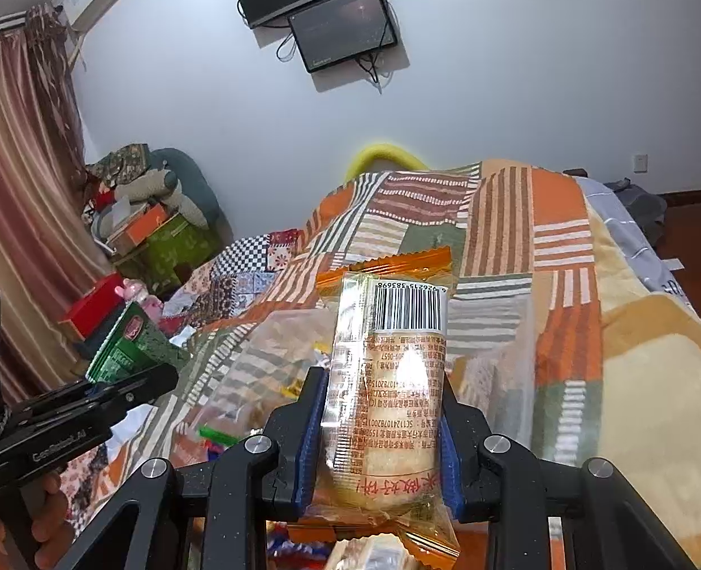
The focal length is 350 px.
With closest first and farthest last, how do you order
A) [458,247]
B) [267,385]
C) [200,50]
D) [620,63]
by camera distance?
[267,385] → [458,247] → [620,63] → [200,50]

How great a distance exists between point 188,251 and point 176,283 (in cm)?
19.7

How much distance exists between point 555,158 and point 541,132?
14.0 centimetres

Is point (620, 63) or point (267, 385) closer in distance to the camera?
point (267, 385)

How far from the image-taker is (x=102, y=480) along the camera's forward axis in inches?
14.89

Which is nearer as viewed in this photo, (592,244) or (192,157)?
(592,244)

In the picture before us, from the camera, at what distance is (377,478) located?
8.8 cm

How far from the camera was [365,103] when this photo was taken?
135.4 cm

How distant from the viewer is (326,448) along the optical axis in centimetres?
9.3

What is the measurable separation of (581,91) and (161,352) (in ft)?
5.432

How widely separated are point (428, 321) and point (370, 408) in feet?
0.107

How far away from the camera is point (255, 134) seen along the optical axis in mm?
1525

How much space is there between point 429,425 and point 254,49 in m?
1.683

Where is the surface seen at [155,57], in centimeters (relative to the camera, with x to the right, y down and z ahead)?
(-104.4, -118.8, 133.1)

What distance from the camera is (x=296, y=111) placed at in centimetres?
142.8

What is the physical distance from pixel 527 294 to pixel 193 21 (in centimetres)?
181.3

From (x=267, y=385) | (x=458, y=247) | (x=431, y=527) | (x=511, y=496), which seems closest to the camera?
(x=511, y=496)

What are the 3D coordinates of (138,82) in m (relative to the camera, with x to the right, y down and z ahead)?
(-1.181, -1.109, 1.421)

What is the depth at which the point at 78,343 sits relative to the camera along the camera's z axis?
91.8 cm

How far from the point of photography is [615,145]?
1.163m

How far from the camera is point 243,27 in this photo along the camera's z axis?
1213 millimetres

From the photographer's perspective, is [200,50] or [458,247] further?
[200,50]

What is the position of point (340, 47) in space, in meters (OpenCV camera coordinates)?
(-0.057, -0.947, 1.161)
